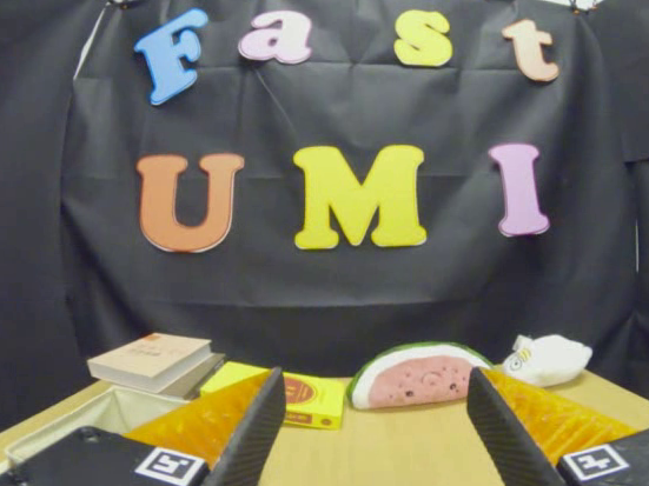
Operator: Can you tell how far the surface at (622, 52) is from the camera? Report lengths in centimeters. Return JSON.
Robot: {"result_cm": 81.9}
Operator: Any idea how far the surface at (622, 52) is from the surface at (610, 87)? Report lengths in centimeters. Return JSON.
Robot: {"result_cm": 16.3}
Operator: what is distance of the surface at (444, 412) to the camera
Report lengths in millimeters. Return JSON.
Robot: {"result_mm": 667}
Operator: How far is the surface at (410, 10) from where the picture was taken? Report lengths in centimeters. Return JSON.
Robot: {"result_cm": 102.0}
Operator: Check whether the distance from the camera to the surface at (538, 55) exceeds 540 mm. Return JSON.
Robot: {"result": true}
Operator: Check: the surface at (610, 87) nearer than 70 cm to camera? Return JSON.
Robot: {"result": false}
